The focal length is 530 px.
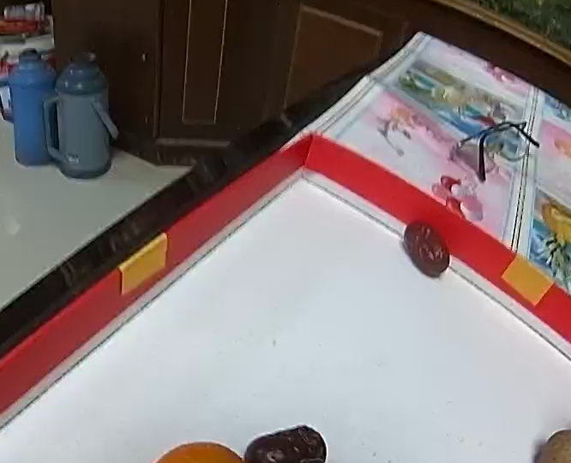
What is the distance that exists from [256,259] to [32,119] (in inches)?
55.98

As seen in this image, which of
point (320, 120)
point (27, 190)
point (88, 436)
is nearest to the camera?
point (88, 436)

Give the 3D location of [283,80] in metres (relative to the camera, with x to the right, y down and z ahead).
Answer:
(0.012, -0.419, 1.436)

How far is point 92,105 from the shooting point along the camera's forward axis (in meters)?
1.376

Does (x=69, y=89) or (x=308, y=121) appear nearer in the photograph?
(x=308, y=121)

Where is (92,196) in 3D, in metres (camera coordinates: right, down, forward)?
(-0.558, -0.112, 1.477)

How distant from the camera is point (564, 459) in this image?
0.579 feet

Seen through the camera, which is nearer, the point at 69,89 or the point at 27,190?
the point at 69,89

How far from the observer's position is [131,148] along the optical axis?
1.599m

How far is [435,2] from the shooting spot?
1143mm

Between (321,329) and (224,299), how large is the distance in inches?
1.62

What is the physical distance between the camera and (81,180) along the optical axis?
1.524 m

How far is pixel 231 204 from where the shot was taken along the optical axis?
22.8 cm

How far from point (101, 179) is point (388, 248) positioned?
1.425 m

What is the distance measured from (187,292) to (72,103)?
1324mm

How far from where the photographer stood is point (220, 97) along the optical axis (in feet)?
5.013

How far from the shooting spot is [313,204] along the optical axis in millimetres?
274
